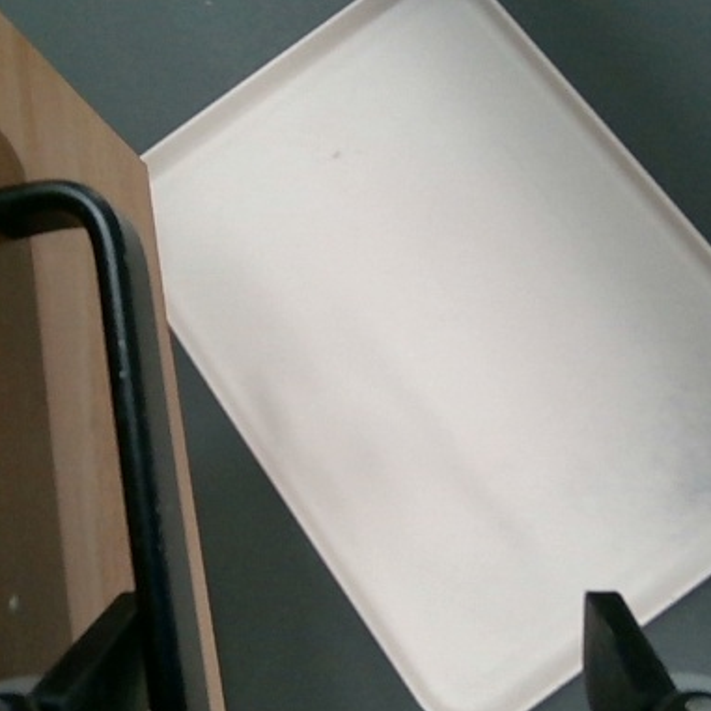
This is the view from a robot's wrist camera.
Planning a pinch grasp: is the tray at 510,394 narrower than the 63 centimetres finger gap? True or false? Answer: true
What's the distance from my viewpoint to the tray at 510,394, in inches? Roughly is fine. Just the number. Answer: 16
